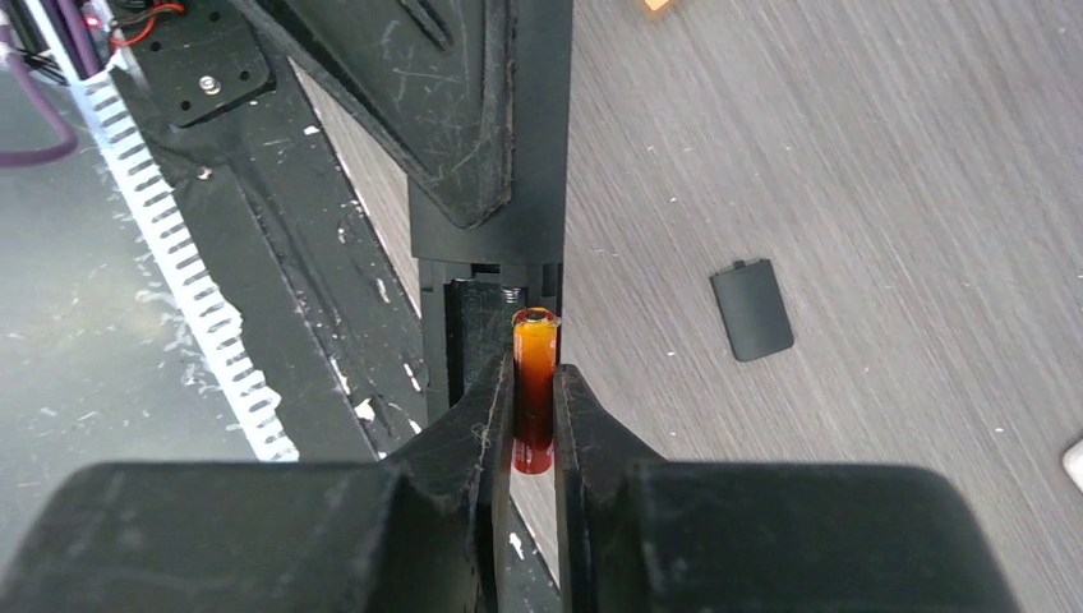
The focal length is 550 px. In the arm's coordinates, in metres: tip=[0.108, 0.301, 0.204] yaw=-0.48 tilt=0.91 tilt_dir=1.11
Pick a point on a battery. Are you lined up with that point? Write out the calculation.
Battery: pixel (535, 325)
Where the gripper would land if lowered straight down: (533, 370)
Offset right in the image ≈ 0.001 m
Offset up in the image ≈ 0.013 m
Image right, in the arm's axes = (cos(yaw), sin(yaw)) = (cos(-0.48), sin(-0.48)) = (0.887, -0.462)
Image up, in the arm's axes = (-sin(yaw), cos(yaw)) = (0.462, 0.887)
Move = offset right × image right + offset up × image up = 0.001 × (0.887, -0.462) + 0.013 × (0.462, 0.887) = (0.007, 0.011) m
Goal = tip + move = (0.108, 0.301) + (0.007, 0.011) = (0.115, 0.312) m
Length of the move = √(0.007² + 0.011²) = 0.013 m
Lined up (within 0.02 m)? 0.013 < 0.02, so yes
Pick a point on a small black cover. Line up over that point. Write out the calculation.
Small black cover: pixel (746, 286)
Where the gripper would land if lowered straight down: (533, 370)
Offset right in the image ≈ 0.122 m
Offset up in the image ≈ 0.038 m
Image right, in the arm's axes = (cos(yaw), sin(yaw)) = (cos(-0.48), sin(-0.48)) = (0.887, -0.462)
Image up, in the arm's axes = (-sin(yaw), cos(yaw)) = (0.462, 0.887)
Move = offset right × image right + offset up × image up = 0.122 × (0.887, -0.462) + 0.038 × (0.462, 0.887) = (0.126, -0.023) m
Goal = tip + move = (0.108, 0.301) + (0.126, -0.023) = (0.234, 0.278) m
Length of the move = √(0.126² + (-0.023)²) = 0.128 m
Lined up before moving (within 0.02 m)? 0.128 ≥ 0.02, so no
